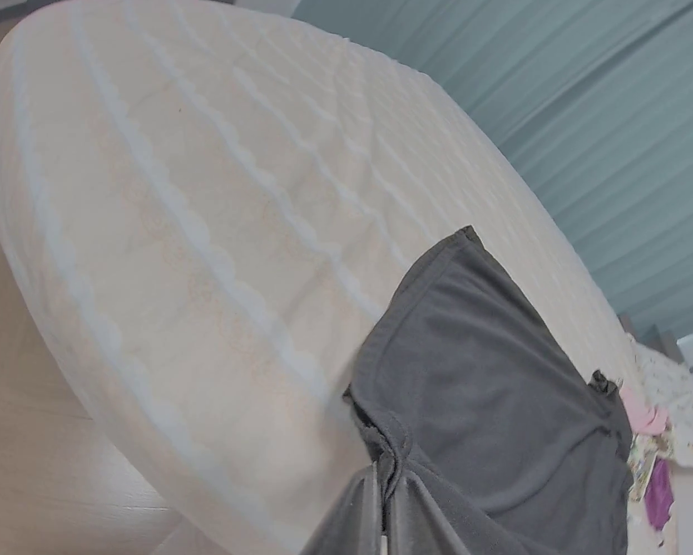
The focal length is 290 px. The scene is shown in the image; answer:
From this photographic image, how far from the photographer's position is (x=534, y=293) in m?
0.441

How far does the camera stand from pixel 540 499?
0.593 feet

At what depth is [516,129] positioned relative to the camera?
1.307 m

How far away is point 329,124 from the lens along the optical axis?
0.342m

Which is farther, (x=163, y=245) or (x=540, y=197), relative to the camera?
(x=540, y=197)

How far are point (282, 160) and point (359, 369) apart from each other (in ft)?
0.648

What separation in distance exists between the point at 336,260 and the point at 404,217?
5.09 inches

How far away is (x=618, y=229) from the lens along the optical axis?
116.5cm

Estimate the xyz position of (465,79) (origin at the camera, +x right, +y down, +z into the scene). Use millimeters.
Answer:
(607, -1104, 1356)

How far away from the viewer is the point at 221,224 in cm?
18.8

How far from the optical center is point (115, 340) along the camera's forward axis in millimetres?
126

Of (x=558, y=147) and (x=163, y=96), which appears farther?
(x=558, y=147)

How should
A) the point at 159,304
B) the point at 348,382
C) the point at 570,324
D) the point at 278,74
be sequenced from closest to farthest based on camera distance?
1. the point at 159,304
2. the point at 348,382
3. the point at 278,74
4. the point at 570,324

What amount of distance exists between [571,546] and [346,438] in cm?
28.8

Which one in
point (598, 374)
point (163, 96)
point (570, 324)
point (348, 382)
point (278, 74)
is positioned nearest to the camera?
point (348, 382)

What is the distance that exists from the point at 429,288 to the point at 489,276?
0.429 feet

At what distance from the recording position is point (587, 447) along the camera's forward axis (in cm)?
28.2

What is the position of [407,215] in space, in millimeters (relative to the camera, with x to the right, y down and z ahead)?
(68, -72, 325)

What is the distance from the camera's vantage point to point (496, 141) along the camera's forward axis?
1.384 meters

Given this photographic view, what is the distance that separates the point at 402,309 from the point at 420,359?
4.3 centimetres

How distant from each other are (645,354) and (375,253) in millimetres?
1581

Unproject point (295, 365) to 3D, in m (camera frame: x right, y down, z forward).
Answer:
(-0.031, 0.050, 0.162)

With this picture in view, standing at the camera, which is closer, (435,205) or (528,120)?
(435,205)
